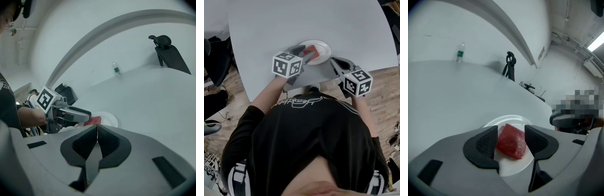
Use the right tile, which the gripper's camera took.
**How far off is the point at 539,86 from whoever took this picture (m)? Roughly is fine. Reply in plain English.**
About 2.6 m from the camera.

**How far is the point at 518,68 from me, looking through this camera (m)? Roughly is fine. Reply in plain English.**
The camera is 1.6 m from the point at 518,68.

**Is the white plate located at 502,120 nearer the camera than the point at 556,101, or is it the reverse? Reply in plain English.**
The white plate located at 502,120 sits closer.

**Tell me the distance from the camera to the point at 529,90. Use m. Roughly is fine. Reply in plain English.**
2.3 m.

**At what distance from the camera does the point at 543,80 appear (m)? Roughly is fine. Reply in plain English.**
It's about 2.4 m away.

**Is the point at 553,65 further back in the scene than the point at 496,79? (Y/N)**
Y

